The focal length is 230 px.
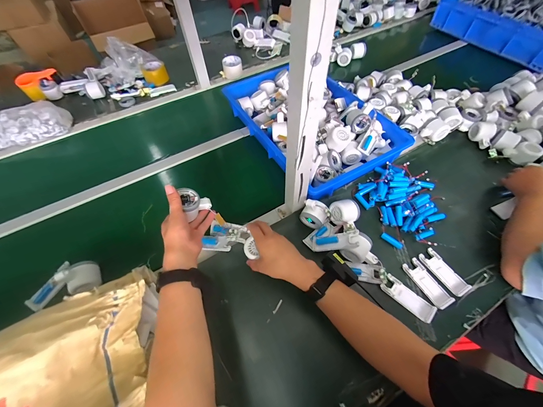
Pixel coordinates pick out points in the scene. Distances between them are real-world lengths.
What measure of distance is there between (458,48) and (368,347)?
1.367 m

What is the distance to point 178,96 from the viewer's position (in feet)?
3.194

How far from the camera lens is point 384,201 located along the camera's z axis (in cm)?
61.9

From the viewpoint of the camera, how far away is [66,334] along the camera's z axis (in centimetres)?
33.9

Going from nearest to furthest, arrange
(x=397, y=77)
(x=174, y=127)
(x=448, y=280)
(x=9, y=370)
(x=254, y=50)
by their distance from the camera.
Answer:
(x=9, y=370)
(x=448, y=280)
(x=397, y=77)
(x=174, y=127)
(x=254, y=50)

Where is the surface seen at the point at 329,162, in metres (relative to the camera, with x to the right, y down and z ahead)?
(0.156, -0.112, 0.627)

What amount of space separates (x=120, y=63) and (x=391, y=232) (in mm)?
1275

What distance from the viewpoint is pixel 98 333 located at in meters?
0.370

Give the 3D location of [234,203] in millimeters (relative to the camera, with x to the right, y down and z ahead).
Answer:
(-227, -1, 1412)

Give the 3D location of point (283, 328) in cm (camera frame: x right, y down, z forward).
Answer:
(3.3, 34.9, 64.2)

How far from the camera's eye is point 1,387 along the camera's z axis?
29.0cm

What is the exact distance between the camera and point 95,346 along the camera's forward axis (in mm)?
368

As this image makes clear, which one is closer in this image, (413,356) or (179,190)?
(413,356)

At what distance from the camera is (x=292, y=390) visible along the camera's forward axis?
0.570m

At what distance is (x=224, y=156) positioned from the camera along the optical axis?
4.441ft

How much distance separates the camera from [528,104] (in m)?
0.737

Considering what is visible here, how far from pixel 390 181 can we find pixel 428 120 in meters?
0.293

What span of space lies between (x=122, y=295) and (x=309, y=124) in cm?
43.5

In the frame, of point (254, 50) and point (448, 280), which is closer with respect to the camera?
point (448, 280)

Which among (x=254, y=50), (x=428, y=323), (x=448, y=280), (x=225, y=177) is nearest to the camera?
(x=428, y=323)

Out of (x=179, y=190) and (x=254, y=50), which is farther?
(x=254, y=50)

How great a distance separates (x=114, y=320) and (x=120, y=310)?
16mm

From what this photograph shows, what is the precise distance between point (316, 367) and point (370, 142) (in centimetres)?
62.7
